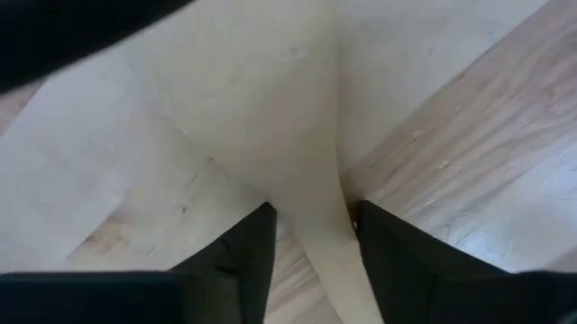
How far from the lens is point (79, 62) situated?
0.089 meters

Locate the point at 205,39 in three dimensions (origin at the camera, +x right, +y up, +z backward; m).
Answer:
(-0.026, 0.038, -0.088)

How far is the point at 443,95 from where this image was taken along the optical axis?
0.095m

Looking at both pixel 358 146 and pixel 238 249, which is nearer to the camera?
pixel 238 249

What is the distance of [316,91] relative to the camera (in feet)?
0.303

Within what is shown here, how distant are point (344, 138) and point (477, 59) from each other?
4.8 centimetres

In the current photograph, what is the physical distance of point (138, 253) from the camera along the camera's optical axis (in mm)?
119

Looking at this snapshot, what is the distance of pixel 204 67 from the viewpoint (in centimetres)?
9.1

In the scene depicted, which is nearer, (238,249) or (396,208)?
(238,249)

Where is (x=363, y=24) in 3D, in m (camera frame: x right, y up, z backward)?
(0.021, 0.041, -0.085)

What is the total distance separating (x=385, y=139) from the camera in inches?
3.92

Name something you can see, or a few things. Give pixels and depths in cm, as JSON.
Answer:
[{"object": "pale wooden spatula", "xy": [261, 109], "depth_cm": 9.6}]

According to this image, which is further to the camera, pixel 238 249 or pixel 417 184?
pixel 417 184

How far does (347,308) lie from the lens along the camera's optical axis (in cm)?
13.0

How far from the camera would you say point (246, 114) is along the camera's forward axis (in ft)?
0.316

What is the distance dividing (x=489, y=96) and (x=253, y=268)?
3.63 inches

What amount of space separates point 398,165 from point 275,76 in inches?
2.09

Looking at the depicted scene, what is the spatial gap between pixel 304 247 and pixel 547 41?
10.6cm
